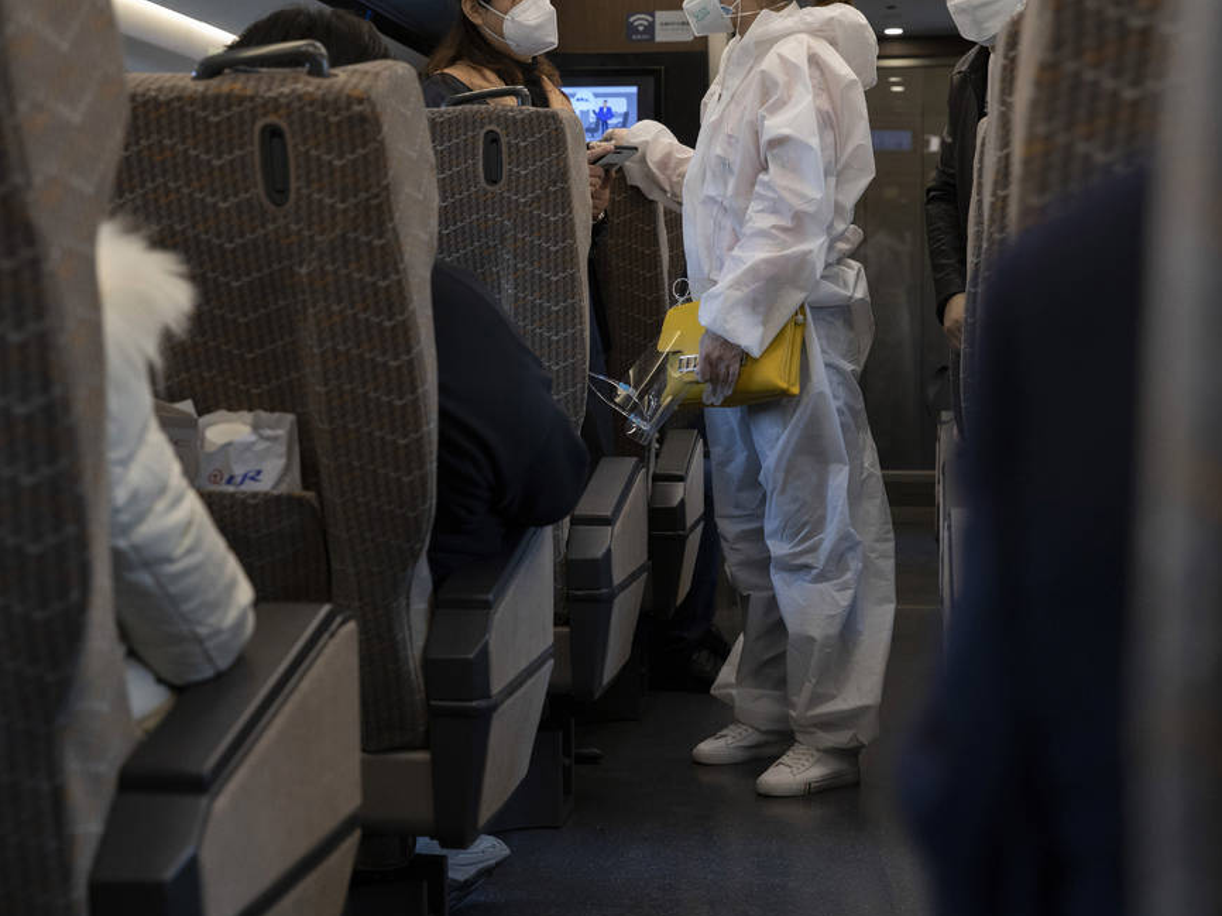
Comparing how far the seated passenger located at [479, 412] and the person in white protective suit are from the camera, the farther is the person in white protective suit.
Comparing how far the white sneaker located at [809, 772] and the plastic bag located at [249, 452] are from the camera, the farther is the white sneaker.
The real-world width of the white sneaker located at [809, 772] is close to 0.1 m.
